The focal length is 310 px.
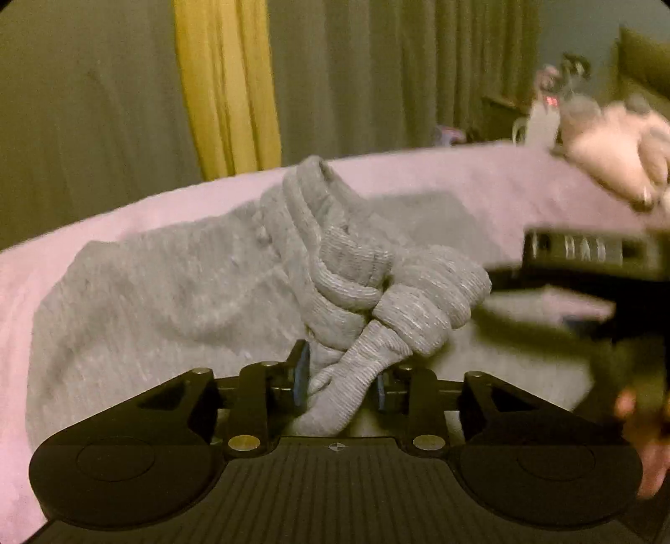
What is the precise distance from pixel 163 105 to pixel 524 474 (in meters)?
1.09

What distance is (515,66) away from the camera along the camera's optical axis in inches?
41.66

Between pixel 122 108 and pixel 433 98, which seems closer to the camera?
pixel 122 108

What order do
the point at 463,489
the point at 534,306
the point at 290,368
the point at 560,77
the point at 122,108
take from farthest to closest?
the point at 560,77
the point at 122,108
the point at 534,306
the point at 290,368
the point at 463,489

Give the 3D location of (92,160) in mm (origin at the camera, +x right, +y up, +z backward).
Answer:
(-824, 397, -751)

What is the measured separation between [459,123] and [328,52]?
64.7cm

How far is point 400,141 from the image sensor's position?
116.9 cm

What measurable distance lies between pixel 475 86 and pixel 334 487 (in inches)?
58.45

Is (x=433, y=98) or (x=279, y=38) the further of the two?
(x=433, y=98)

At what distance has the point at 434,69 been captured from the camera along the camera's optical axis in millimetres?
975

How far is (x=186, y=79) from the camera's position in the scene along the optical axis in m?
0.72

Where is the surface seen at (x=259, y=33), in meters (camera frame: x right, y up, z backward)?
(-0.239, 0.749, -0.714)

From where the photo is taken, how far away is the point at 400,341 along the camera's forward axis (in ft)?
0.39

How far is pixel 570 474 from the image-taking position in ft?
0.13

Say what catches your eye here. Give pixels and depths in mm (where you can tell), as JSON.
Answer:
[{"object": "yellow curtain", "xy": [228, 88], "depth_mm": 729}, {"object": "pink plush bed cover", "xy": [440, 180]}, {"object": "pants", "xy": [402, 310]}]

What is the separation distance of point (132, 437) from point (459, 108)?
144.2 cm

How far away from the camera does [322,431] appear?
0.11 m

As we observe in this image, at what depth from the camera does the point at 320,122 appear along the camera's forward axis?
40.57 inches
